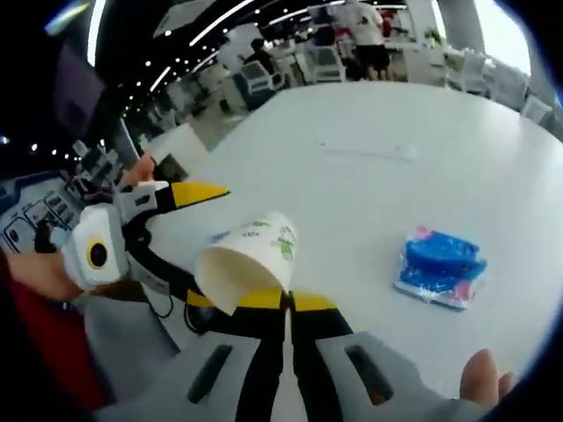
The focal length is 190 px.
**Question:** Guess how far point (306, 120) is from the lens. Roughly is fine.
**Answer:** roughly 60 cm

**Question:** Checking: how far is the blue packet at (438, 269) from my camera right now? Roughly is fine.
**Answer:** roughly 18 cm

**Question:** Next, the distance between the blue packet at (438, 269) and point (175, 325). Roughly is fine.
**Answer:** roughly 48 cm

**Question:** Give the depth of point (372, 141) relative to the camera. Roughly is fine.
**Answer:** roughly 41 cm

